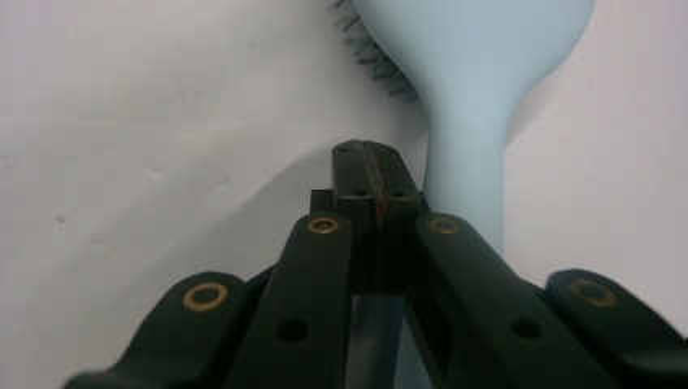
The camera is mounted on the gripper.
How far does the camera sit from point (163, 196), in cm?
9.8 centimetres
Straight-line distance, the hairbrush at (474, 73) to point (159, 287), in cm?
9.7 centimetres
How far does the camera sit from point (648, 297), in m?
0.126 metres
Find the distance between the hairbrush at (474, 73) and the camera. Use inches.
3.1 inches
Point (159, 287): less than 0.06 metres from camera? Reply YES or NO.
NO
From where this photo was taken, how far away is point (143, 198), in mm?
97 millimetres
